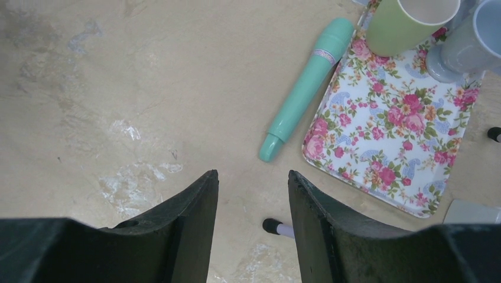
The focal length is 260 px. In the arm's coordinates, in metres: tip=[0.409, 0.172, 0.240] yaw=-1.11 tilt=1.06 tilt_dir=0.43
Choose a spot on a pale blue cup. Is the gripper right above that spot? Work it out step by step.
Pale blue cup: at (472, 41)
Going straight down, the gripper lands at: (244, 202)
Gap right in the image ~ 0.280 m
Gap up in the image ~ 0.194 m
Image right, in the arm's axes = (cos(yaw), sin(yaw)) = (cos(-1.11), sin(-1.11)) = (0.445, -0.896)
Image up, in the arm's axes = (-sin(yaw), cos(yaw)) = (0.896, 0.445)
Move = gap right * image right + gap up * image up = 0.280 * (0.445, -0.896) + 0.194 * (0.896, 0.445) = (0.298, -0.165) m
Target = tip + move = (0.409, 0.172) + (0.298, -0.165) = (0.707, 0.007) m
Distance to move = sqrt(0.298**2 + (-0.165)**2) = 0.341 m
Lined up (within 0.02 m)? 0.341 >= 0.02, so no
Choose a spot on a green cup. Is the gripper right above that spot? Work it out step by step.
Green cup: at (407, 23)
Going straight down, the gripper lands at: (244, 202)
Gap right in the image ~ 0.192 m
Gap up in the image ~ 0.207 m
Image right, in the arm's axes = (cos(yaw), sin(yaw)) = (cos(-1.11), sin(-1.11)) = (0.445, -0.896)
Image up, in the arm's axes = (-sin(yaw), cos(yaw)) = (0.896, 0.445)
Move = gap right * image right + gap up * image up = 0.192 * (0.445, -0.896) + 0.207 * (0.896, 0.445) = (0.271, -0.080) m
Target = tip + move = (0.409, 0.172) + (0.271, -0.080) = (0.680, 0.092) m
Distance to move = sqrt(0.271**2 + (-0.080)**2) = 0.283 m
Lined up (within 0.02 m)? 0.283 >= 0.02, so no
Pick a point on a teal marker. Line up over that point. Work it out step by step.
Teal marker: at (307, 82)
Going straight down, the gripper lands at: (244, 202)
Gap right in the image ~ 0.084 m
Gap up in the image ~ 0.162 m
Image right, in the arm's axes = (cos(yaw), sin(yaw)) = (cos(-1.11), sin(-1.11)) = (0.445, -0.896)
Image up, in the arm's axes = (-sin(yaw), cos(yaw)) = (0.896, 0.445)
Move = gap right * image right + gap up * image up = 0.084 * (0.445, -0.896) + 0.162 * (0.896, 0.445) = (0.183, -0.003) m
Target = tip + move = (0.409, 0.172) + (0.183, -0.003) = (0.592, 0.169) m
Distance to move = sqrt(0.183**2 + (-0.003)**2) = 0.183 m
Lined up before the move (within 0.02 m)? 0.183 >= 0.02, so no
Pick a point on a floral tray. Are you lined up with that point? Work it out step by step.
Floral tray: at (384, 147)
Going straight down, the gripper lands at: (244, 202)
Gap right in the image ~ 0.206 m
Gap up in the image ~ 0.080 m
Image right, in the arm's axes = (cos(yaw), sin(yaw)) = (cos(-1.11), sin(-1.11)) = (0.445, -0.896)
Image up, in the arm's axes = (-sin(yaw), cos(yaw)) = (0.896, 0.445)
Move = gap right * image right + gap up * image up = 0.206 * (0.445, -0.896) + 0.080 * (0.896, 0.445) = (0.163, -0.149) m
Target = tip + move = (0.409, 0.172) + (0.163, -0.149) = (0.572, 0.023) m
Distance to move = sqrt(0.163**2 + (-0.149)**2) = 0.221 m
Lined up (within 0.02 m)? 0.221 >= 0.02, so no
